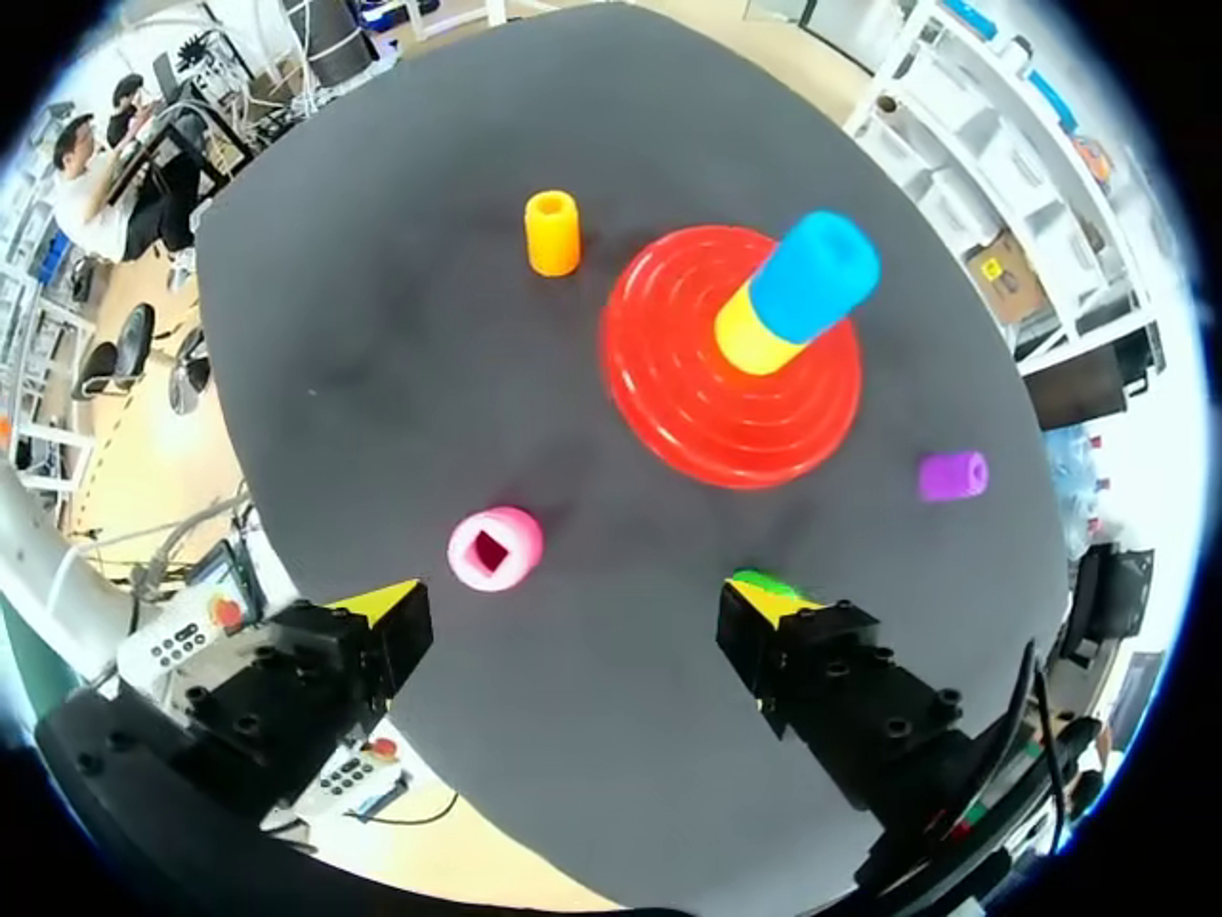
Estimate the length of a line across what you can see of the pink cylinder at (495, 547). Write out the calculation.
Real size ≈ 3.6 cm
Endpoints: (478, 512), (515, 586)
Size in the image = √((515 − 478)² + (586 − 512)²) = 83 px
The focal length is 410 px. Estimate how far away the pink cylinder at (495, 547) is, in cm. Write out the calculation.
Distance = focal length × real size / size in the image = 410 × 3.6 / 83 = 17.8 cm
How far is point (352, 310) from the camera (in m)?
0.24
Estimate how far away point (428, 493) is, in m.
0.23
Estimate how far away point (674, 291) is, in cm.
22.1
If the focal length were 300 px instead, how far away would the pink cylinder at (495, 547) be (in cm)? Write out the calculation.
Distance = focal length × real size / size in the image = 300 × 3.6 / 83 = 13.0 cm
